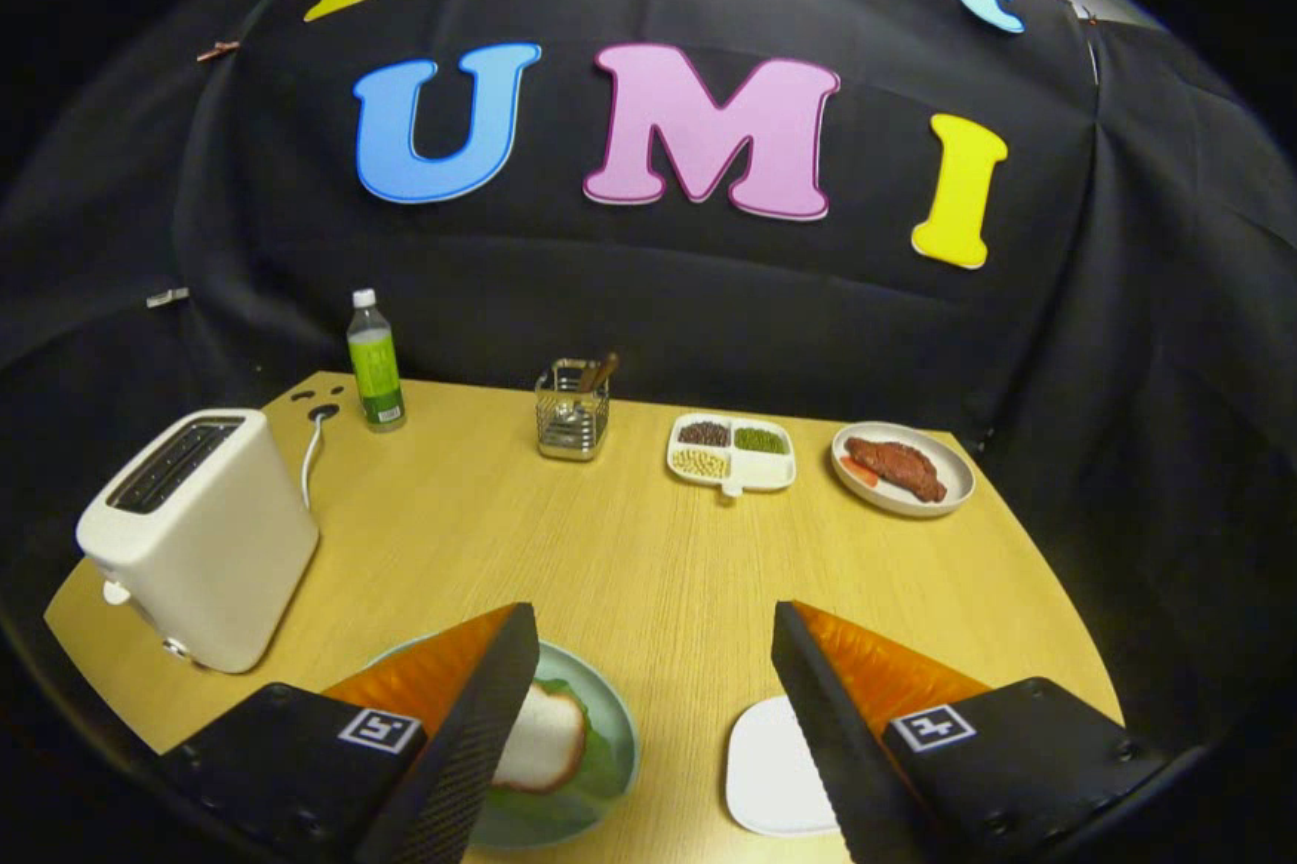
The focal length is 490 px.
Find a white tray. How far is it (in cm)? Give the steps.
Location: (761, 469)
Edges: (667, 447), (794, 466)
Span in the image = √((794 − 667)² + (466 − 447)²) = 128 px
Actual span ≈ 15.6 cm
Distance = focal length × actual span / span in the image = 490 × 15.6 / 128 = 59.7 cm
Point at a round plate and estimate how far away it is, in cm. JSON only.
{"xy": [885, 495], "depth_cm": 49.6}
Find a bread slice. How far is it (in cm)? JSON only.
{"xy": [543, 750], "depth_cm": 22.5}
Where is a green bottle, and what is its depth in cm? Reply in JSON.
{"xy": [372, 347], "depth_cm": 55.2}
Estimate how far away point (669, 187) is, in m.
0.60
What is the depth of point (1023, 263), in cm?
61.9
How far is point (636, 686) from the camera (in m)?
0.31
